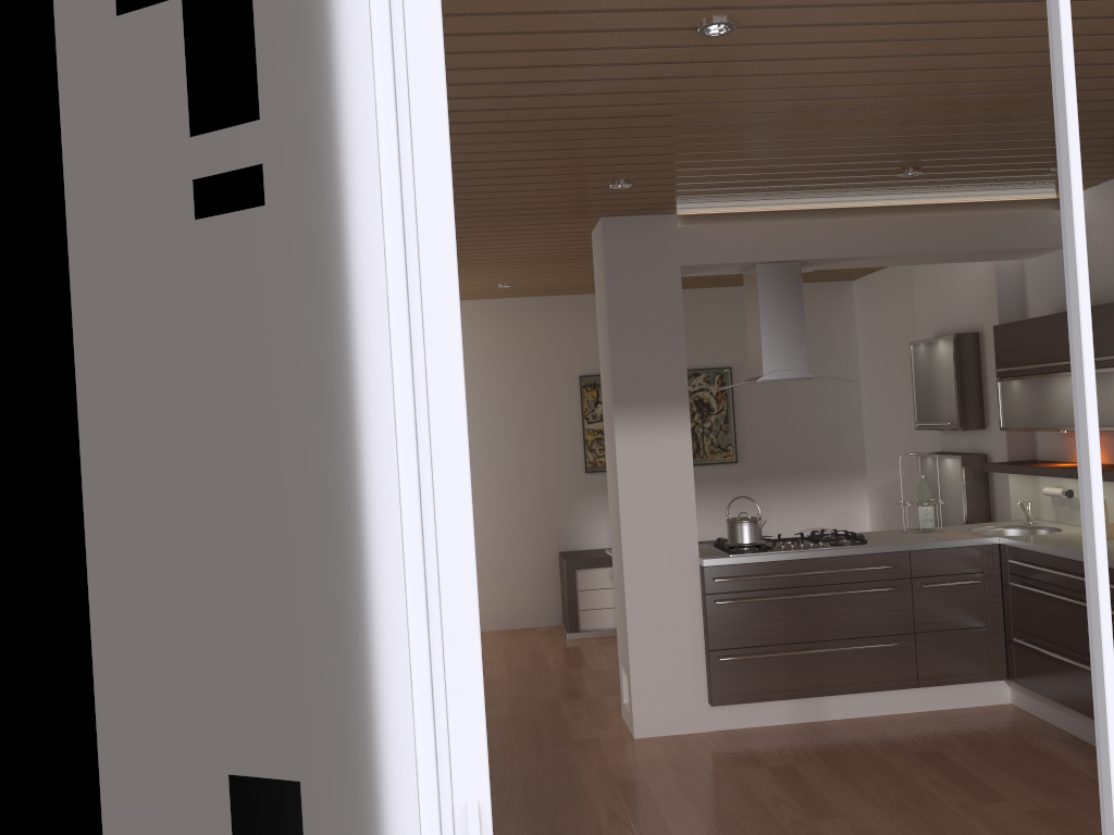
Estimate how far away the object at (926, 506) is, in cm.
544.9
